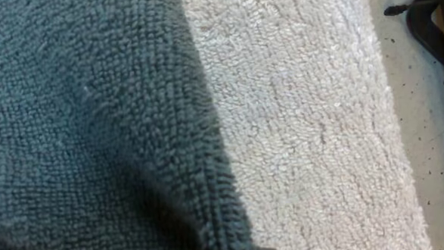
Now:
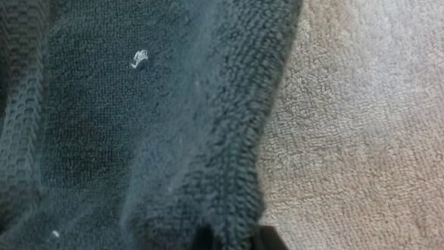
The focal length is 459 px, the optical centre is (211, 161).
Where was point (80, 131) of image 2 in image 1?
out of view
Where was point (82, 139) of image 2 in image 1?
out of view
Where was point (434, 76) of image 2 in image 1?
[239, 20]
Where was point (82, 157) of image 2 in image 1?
out of view
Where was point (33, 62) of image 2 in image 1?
out of view
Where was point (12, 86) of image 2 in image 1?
out of view
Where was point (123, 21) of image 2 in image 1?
out of view
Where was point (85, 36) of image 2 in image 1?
out of view
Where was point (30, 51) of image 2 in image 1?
out of view
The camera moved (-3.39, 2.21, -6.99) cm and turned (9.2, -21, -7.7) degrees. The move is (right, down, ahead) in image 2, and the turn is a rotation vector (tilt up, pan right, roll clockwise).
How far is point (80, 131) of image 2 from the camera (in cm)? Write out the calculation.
Same point in image 1: out of view, so can't triangulate
Depth ~ 17.1 cm
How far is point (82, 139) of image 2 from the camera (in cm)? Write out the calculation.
Same point in image 1: out of view, so can't triangulate
Depth ~ 17.1 cm
